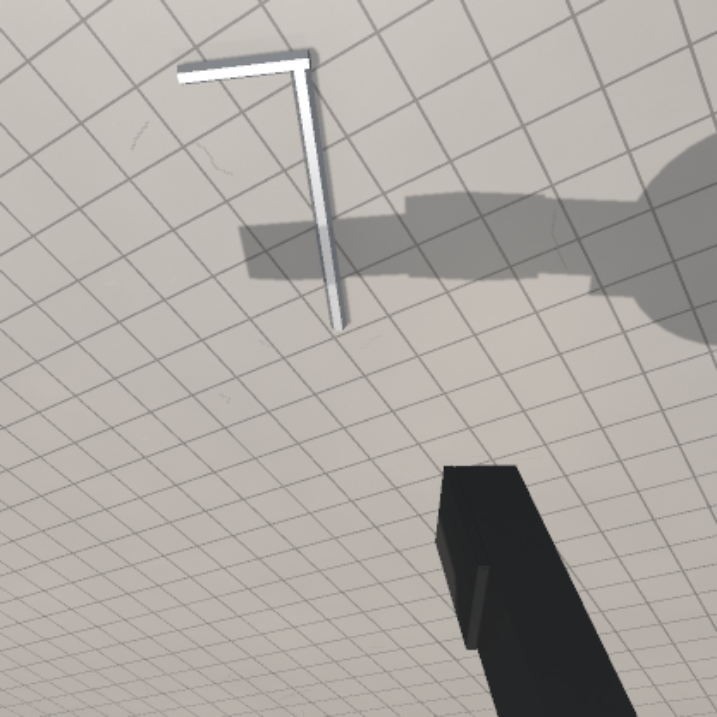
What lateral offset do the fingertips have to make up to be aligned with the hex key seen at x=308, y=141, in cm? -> From here, 2.5 centimeters to the right.
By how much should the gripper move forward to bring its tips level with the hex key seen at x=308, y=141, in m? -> That'd be 0.082 meters.
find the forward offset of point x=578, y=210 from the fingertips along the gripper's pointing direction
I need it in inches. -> 3.2 inches forward.
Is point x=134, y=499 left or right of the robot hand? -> From what I can see, left.
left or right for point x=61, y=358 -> Easy: left.
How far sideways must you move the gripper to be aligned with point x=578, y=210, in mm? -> That's 96 millimeters to the right.
